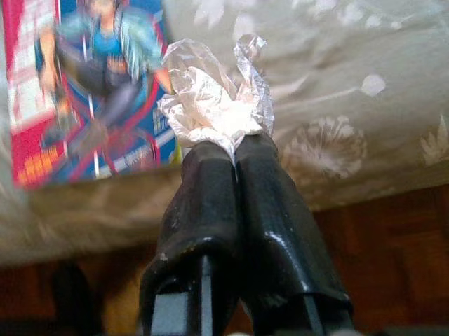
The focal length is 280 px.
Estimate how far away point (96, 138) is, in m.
0.233
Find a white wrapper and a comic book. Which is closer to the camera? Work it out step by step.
White wrapper: pixel (217, 108), depth ~ 10.4 cm
Comic book: pixel (88, 78), depth ~ 23.5 cm
Comparison: 10.4 < 23.5
Closer: white wrapper
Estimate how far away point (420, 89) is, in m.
0.261
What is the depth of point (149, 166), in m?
0.248
